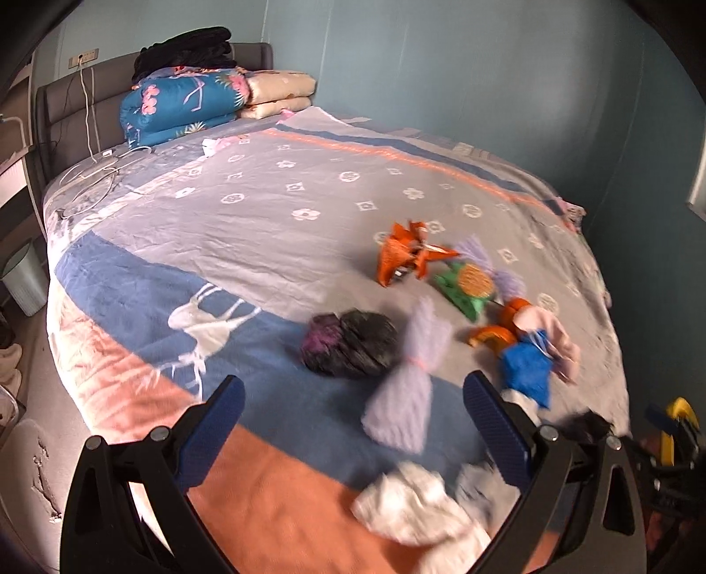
The z-distance from the camera to the orange snack wrapper at (x=406, y=256) is 0.330 m.
The z-distance from the camera to the green packet at (x=468, y=286) is 0.318 m.
The z-distance from the camera to the lilac tied bag at (x=411, y=380) is 0.209 m.
The z-distance from the camera to the dark crumpled bag at (x=348, y=342) is 0.217 m.
The z-distance from the camera to the blue bag at (x=527, y=364) is 0.240 m.
